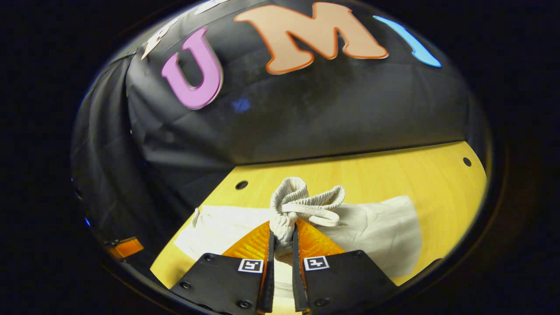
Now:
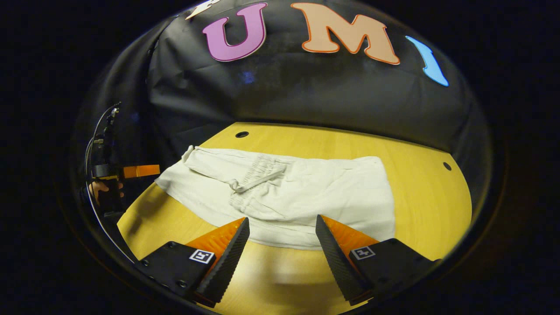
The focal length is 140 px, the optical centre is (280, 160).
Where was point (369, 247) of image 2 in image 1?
on the gripper
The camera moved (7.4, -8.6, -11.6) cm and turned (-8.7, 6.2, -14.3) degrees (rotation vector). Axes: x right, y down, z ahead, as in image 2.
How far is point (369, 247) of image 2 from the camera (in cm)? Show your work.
In image 1: it moves with the camera, so can't triangulate
Depth by eye ≈ 6.4 cm
